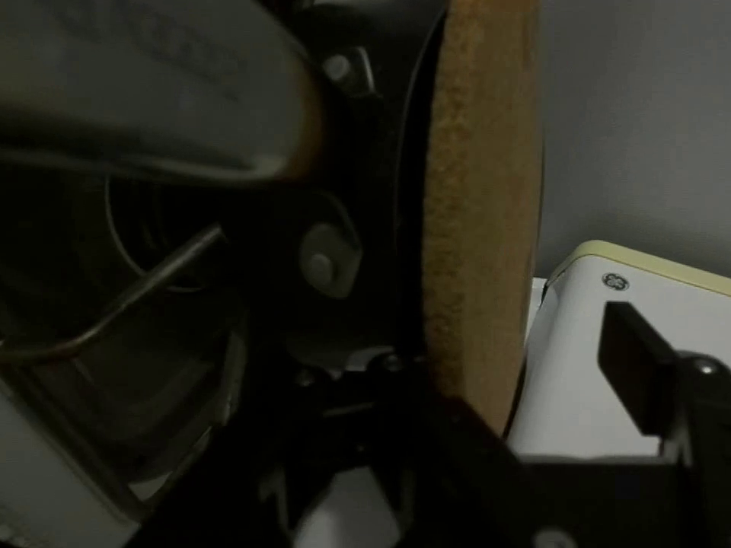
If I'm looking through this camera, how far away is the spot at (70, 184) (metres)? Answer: roughly 0.221 m
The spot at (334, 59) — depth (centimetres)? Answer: roughly 17.4 cm
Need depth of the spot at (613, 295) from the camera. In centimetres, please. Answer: roughly 35.7 cm
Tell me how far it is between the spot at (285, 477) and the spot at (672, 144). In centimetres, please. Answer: roughly 36.4 cm
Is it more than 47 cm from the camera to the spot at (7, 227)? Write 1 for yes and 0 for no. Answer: 0
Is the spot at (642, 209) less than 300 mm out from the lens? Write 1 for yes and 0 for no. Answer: 0
